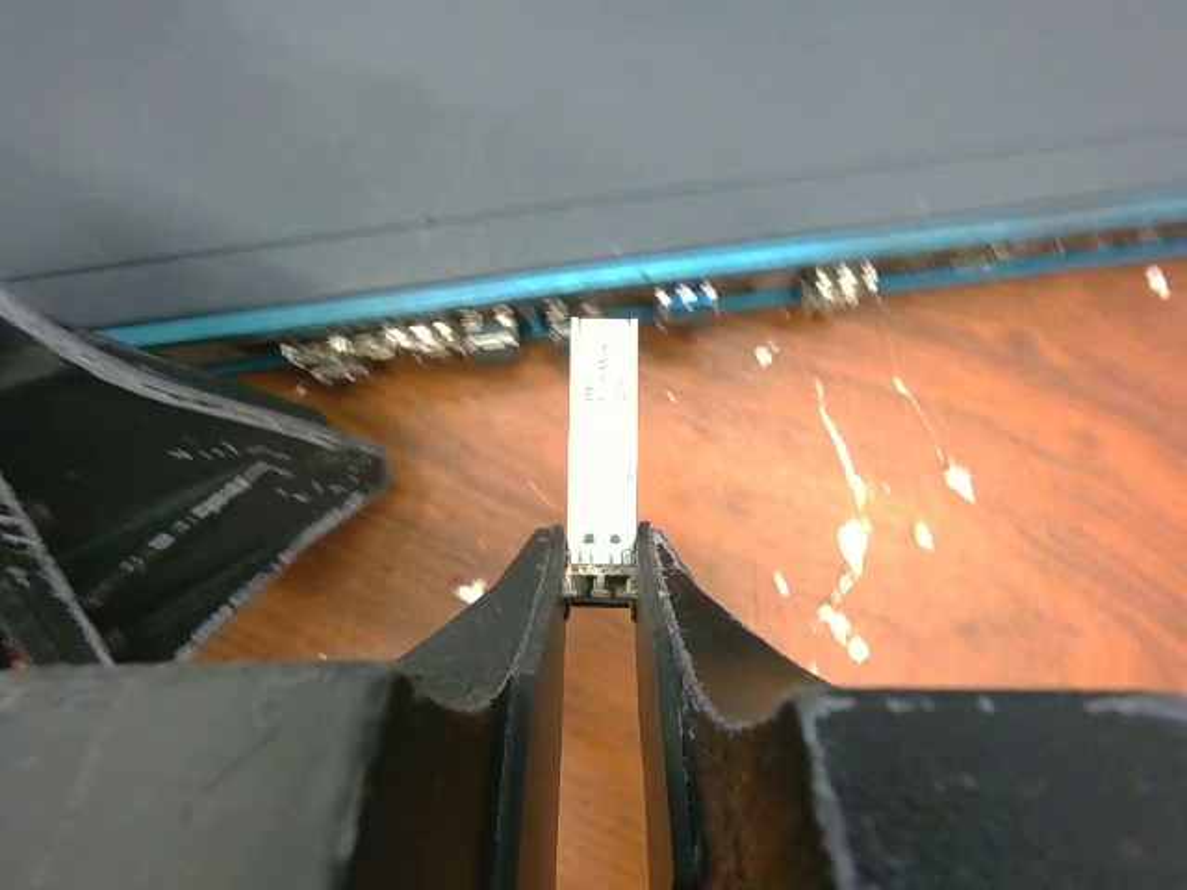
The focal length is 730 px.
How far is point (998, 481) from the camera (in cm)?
20.2
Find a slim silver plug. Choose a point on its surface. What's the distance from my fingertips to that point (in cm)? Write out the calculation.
Where the fingertips would meet: at (601, 544), depth ~ 14.9 cm
Slim silver plug: at (603, 436), depth ~ 13.9 cm
Forward = object depth - fingertip depth = 13.9 - 14.9 = -1.0 cm
Right of the fingertips ~ 0.1 cm
Down from the fingertips ~ -2.2 cm
Distance = sqrt(forward**2 + right**2 + down**2) = sqrt((-1.0)**2 + 0.1**2 + (-2.2)**2) = 2.4 cm
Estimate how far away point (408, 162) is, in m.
0.178
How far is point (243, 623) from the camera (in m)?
0.209
